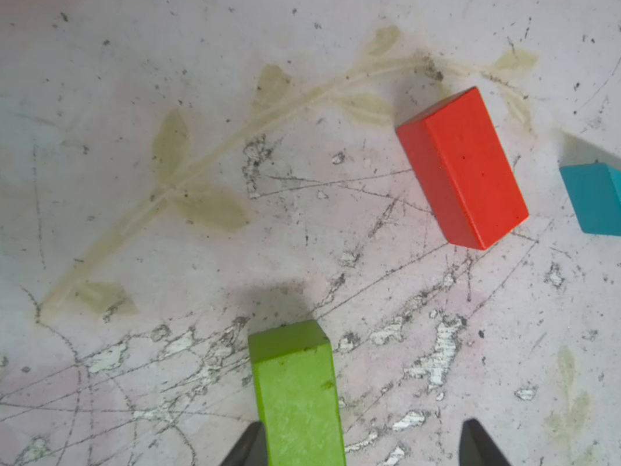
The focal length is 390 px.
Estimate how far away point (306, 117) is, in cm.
17.0
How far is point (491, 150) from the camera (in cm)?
16.8
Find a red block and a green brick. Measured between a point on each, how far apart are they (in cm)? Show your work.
Red block: pixel (451, 142), depth ~ 16.1 cm
Green brick: pixel (292, 354), depth ~ 14.4 cm
Difference in the image plane ~ 9.8 cm
Depth difference = 16.1 - 14.4 = 1.7 cm
Total distance = sqrt(difference in the image plane**2 + depth difference**2) = sqrt(9.8**2 + 1.7**2) = 9.9 cm
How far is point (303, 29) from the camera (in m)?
0.17
